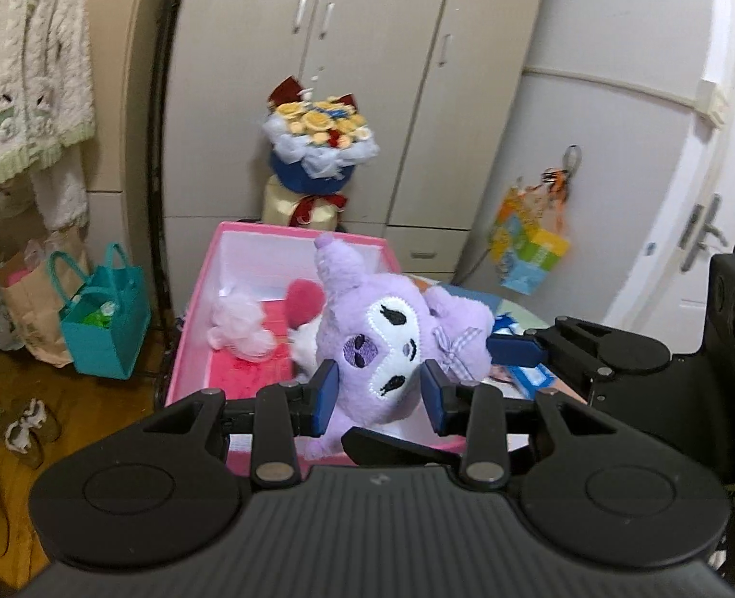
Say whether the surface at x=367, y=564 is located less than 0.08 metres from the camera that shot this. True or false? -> true
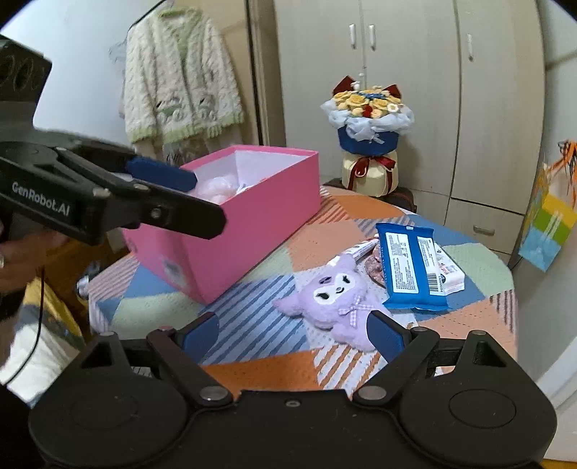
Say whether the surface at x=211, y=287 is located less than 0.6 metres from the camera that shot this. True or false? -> true
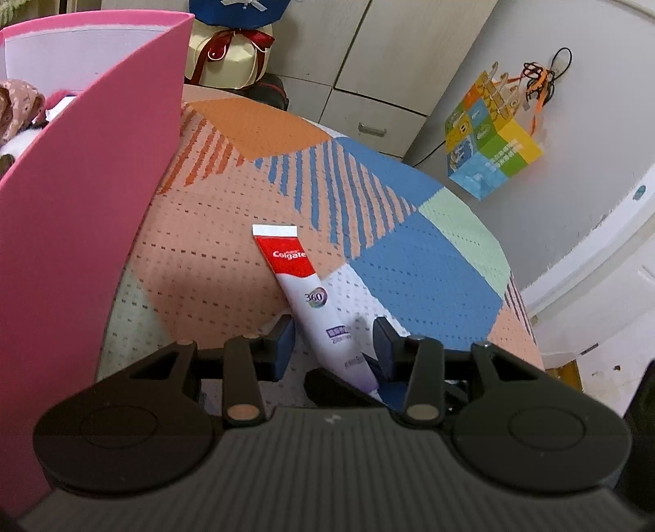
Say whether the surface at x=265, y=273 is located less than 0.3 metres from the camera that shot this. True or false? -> true
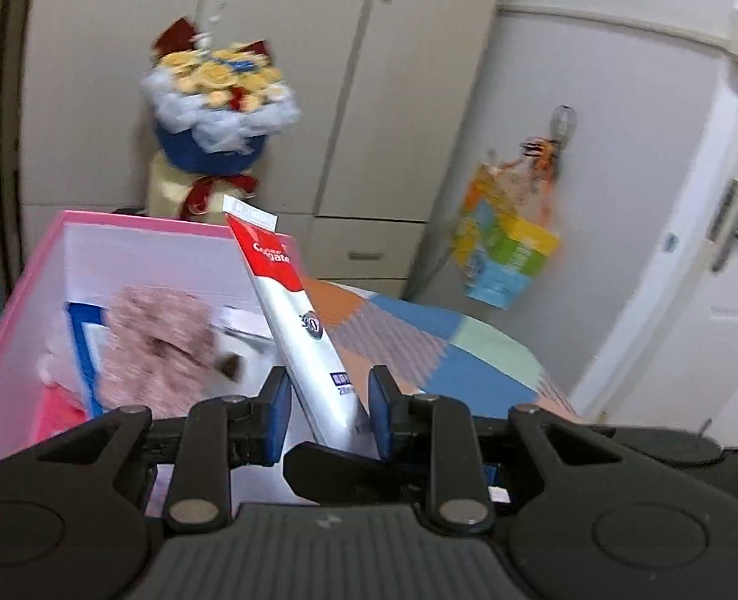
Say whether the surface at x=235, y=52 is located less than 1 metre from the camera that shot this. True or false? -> true
